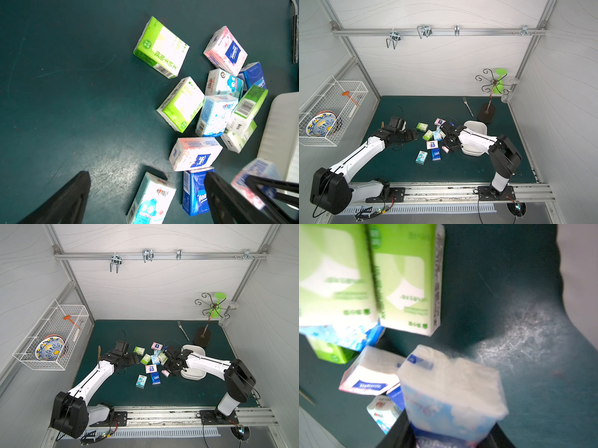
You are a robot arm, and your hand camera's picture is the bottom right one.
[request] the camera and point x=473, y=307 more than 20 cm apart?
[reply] no
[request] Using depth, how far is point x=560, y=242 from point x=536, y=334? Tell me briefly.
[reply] Approximately 6.1 cm.
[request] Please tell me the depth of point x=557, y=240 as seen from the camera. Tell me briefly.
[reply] Depth: 8.1 cm.
